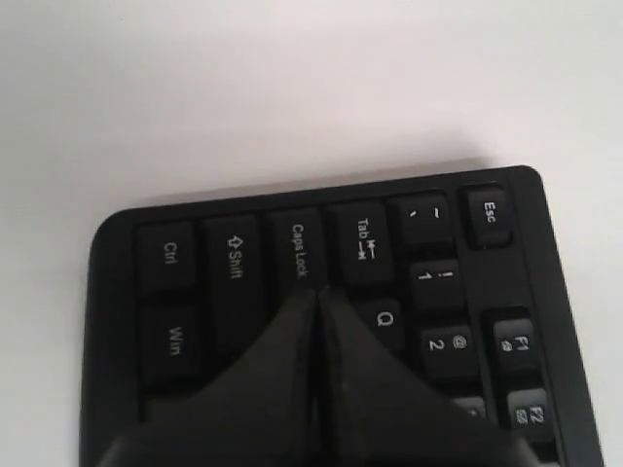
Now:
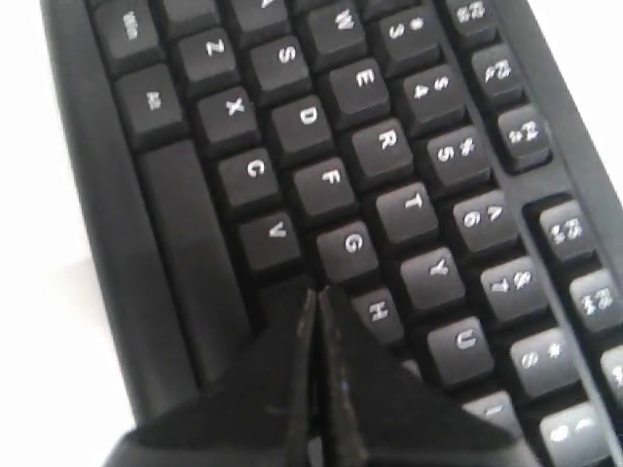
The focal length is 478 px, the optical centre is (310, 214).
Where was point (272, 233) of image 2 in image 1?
out of view
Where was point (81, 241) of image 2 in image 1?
out of view
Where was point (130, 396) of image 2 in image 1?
out of view
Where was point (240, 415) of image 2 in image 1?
on the gripper
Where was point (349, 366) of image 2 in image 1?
on the gripper
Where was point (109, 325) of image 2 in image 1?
out of view
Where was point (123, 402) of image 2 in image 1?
out of view
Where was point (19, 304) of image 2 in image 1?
out of view
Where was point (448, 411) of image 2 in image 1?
on the gripper
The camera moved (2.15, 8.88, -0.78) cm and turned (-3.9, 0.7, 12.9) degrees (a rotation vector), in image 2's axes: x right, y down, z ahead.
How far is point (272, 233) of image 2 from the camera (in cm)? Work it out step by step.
Match in image 1: out of view, so can't triangulate
Depth ≈ 13.2 cm
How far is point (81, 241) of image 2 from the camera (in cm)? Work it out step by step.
Match in image 1: out of view, so can't triangulate
Depth ≈ 14.8 cm
